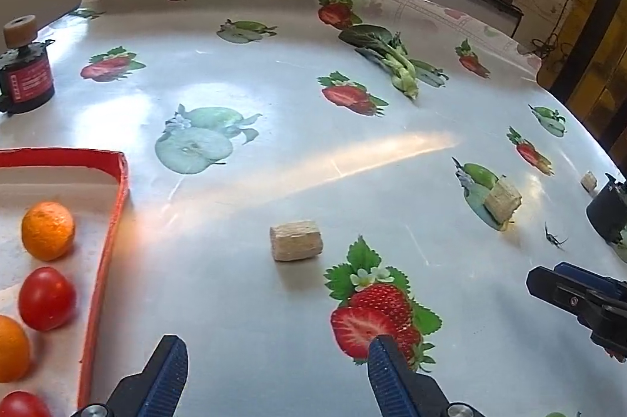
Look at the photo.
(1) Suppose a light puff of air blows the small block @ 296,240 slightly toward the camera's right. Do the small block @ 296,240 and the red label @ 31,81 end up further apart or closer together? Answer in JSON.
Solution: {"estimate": "further apart"}
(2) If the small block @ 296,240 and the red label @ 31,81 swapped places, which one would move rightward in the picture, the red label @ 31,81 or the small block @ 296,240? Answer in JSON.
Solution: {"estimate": "the red label"}
